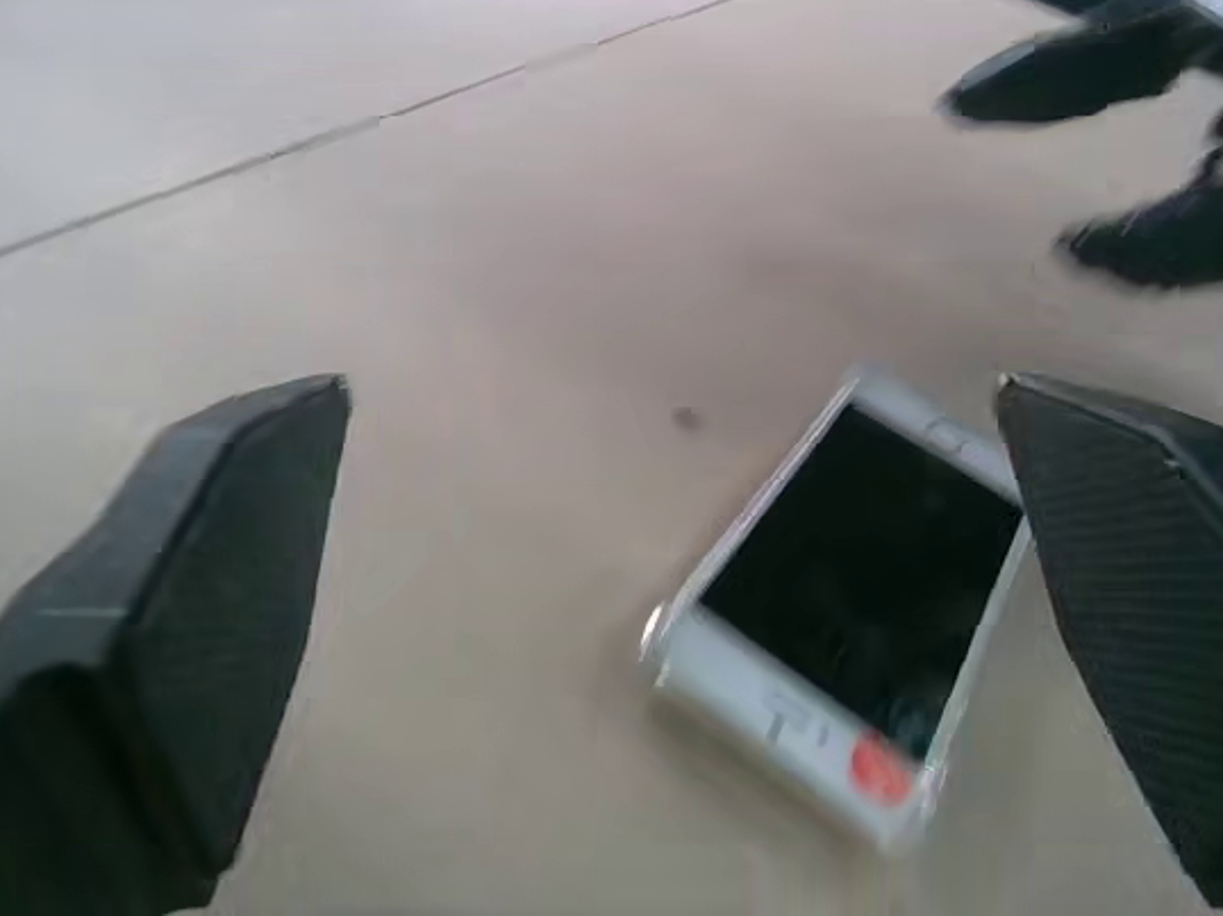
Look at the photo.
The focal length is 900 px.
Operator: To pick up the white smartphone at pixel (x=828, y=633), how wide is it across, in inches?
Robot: 2.3 inches.
